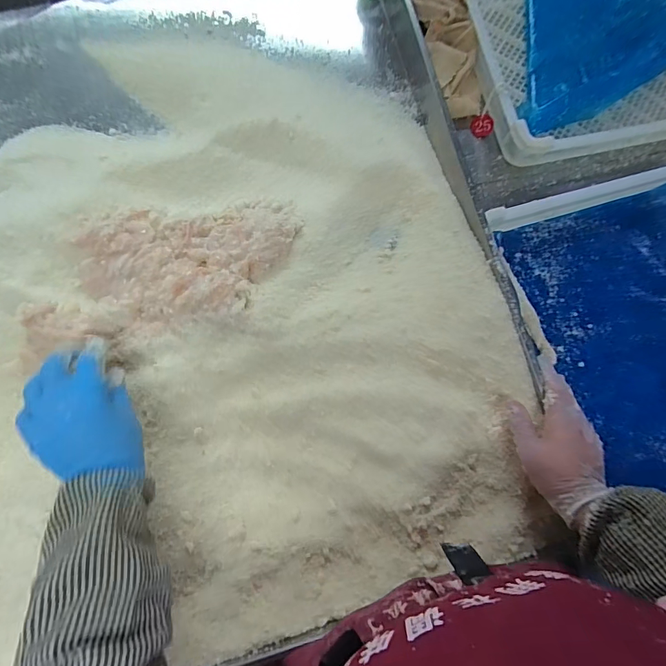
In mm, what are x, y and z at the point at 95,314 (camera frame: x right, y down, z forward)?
(-302, -23, 511)

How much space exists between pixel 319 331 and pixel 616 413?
17.60 inches

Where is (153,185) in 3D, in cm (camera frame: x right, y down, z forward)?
(-26.0, -21.3, 57.9)

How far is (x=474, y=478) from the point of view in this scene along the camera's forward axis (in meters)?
0.51

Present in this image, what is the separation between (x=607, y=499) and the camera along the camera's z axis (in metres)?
0.40

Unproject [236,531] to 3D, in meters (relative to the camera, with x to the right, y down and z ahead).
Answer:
(-0.119, 0.246, 0.496)

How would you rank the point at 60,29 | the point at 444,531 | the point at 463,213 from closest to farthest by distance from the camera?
1. the point at 444,531
2. the point at 463,213
3. the point at 60,29

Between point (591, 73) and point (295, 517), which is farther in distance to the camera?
point (591, 73)

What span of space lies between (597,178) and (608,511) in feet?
1.71

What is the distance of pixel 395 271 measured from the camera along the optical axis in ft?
1.94

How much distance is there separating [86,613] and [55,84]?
72.1 centimetres

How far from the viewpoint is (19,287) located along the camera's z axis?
52.1 centimetres

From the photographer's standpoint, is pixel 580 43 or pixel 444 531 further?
pixel 580 43

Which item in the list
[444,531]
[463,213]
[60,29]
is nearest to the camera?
[444,531]

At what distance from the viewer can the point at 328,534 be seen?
0.50m

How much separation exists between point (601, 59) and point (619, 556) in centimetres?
72.7

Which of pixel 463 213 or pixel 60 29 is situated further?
pixel 60 29

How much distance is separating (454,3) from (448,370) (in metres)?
0.59

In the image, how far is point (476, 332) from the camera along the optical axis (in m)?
0.52

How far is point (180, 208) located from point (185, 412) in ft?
0.97

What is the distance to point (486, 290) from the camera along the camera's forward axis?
526mm

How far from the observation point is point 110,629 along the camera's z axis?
0.32 meters

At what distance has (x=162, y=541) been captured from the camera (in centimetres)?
47.0
